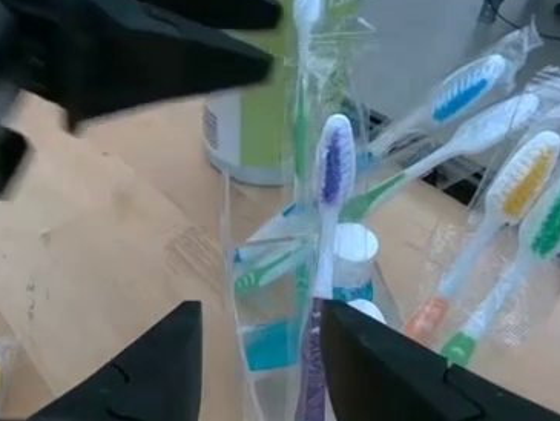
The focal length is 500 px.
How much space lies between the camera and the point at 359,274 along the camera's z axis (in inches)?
8.63

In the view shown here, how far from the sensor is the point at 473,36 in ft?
8.11

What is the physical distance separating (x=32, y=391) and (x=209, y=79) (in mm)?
197

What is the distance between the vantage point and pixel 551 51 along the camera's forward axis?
2409 millimetres

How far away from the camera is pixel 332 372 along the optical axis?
9.8 centimetres

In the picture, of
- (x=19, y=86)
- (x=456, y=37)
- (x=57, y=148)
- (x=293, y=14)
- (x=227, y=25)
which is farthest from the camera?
(x=456, y=37)

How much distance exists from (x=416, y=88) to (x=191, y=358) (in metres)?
2.19

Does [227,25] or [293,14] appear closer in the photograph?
[227,25]

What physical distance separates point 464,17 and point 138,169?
8.549 feet

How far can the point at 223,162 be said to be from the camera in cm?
38.2

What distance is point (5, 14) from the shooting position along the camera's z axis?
130 millimetres

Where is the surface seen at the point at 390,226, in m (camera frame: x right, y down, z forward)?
(0.076, 0.012, 0.362)

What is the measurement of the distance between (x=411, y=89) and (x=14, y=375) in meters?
2.07

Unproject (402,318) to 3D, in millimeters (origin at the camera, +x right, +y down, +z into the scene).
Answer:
(72, 65, 307)

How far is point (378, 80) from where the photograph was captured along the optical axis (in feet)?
7.11

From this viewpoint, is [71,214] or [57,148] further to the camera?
[57,148]

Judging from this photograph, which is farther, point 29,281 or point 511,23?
point 511,23

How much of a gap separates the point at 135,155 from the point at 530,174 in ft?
1.02

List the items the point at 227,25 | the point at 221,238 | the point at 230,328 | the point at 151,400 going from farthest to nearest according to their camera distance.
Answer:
the point at 221,238
the point at 230,328
the point at 227,25
the point at 151,400

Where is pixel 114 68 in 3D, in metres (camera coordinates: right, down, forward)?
(-0.059, -0.050, 0.171)

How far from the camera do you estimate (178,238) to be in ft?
1.11

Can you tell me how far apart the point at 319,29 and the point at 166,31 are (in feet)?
0.40

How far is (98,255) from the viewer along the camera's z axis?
1.063 feet
